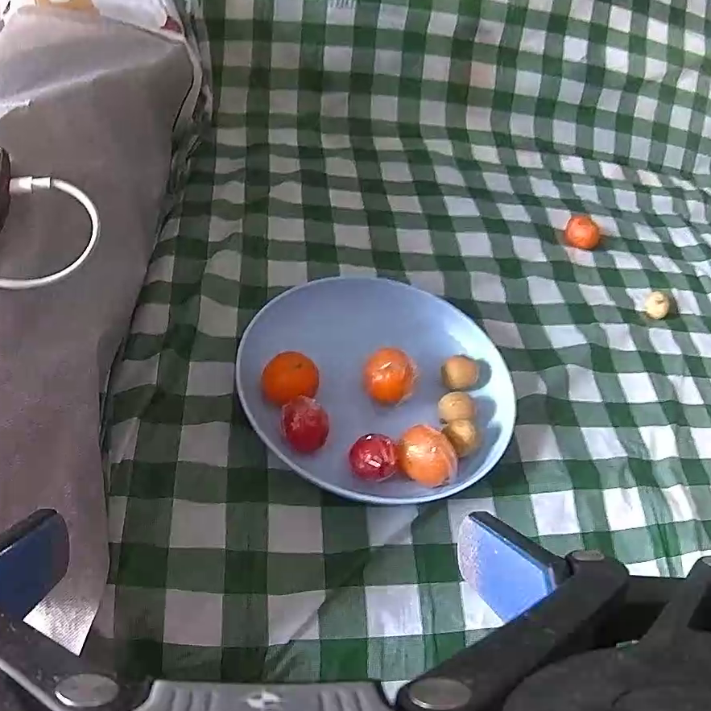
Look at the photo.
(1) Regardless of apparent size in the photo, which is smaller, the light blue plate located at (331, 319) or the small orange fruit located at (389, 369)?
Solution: The small orange fruit.
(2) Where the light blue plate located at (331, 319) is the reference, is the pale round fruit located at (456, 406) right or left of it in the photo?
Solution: Right.
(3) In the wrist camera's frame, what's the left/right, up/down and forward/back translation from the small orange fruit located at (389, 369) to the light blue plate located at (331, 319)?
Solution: 33 mm left; 38 mm up; 55 mm forward.
